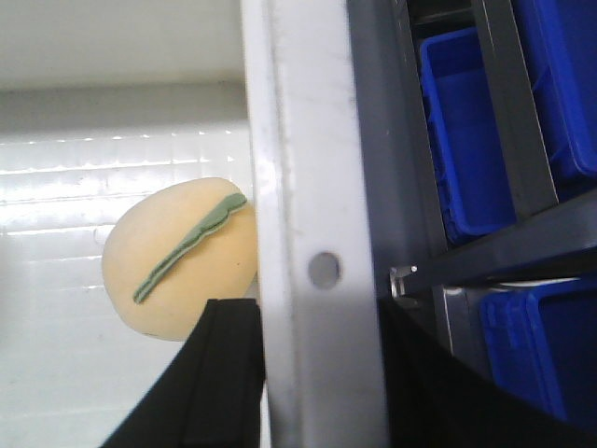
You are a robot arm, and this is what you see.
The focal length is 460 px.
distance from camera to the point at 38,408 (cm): 28.3
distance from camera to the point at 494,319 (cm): 75.6
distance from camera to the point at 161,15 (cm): 24.4
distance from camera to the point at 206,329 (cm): 9.6
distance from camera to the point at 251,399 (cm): 8.2
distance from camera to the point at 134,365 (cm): 29.0
